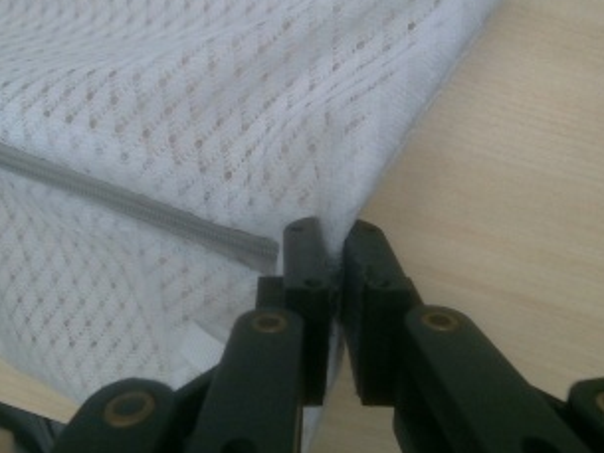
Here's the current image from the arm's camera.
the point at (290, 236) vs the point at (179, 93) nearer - the point at (290, 236)
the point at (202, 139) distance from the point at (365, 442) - 129 mm
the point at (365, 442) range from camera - 167 mm
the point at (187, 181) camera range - 122 mm
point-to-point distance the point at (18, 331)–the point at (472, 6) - 183 mm
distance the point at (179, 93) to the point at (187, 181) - 25 mm
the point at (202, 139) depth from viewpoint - 121 mm
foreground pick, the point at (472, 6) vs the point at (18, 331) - the point at (472, 6)
